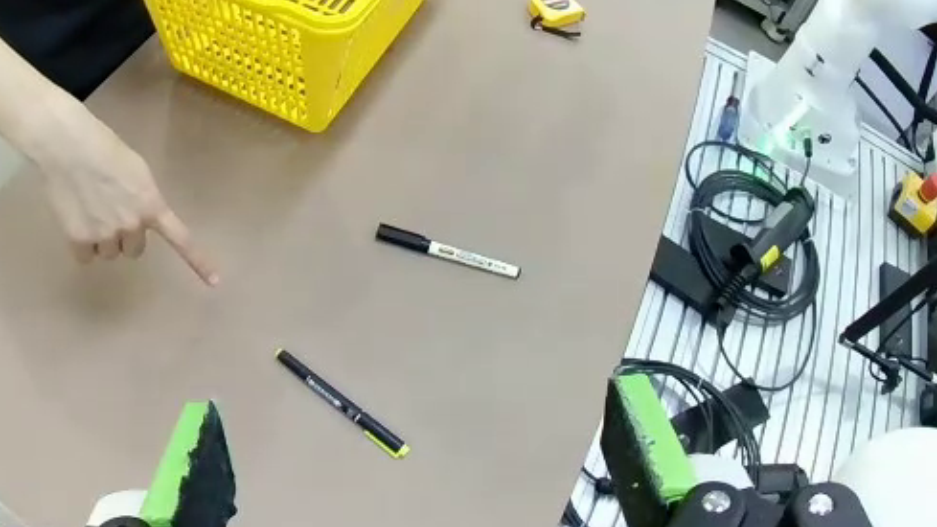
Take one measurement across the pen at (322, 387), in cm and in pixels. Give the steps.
Physical size ≈ 13.3 cm
Endpoints: (278, 351), (404, 454)
Apparent size = √((404 − 278)² + (454 − 351)²) = 163 px
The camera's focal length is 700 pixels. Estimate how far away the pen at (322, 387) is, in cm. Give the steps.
Depth = focal length × physical size ÷ apparent size = 700 × 13.3 ÷ 163 = 57.1 cm
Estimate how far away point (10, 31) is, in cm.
78.6
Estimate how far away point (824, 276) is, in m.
0.832
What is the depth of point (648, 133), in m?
0.748
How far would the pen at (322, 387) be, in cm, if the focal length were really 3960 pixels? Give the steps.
Depth = focal length × physical size ÷ apparent size = 3960 × 13.3 ÷ 163 = 323.1 cm
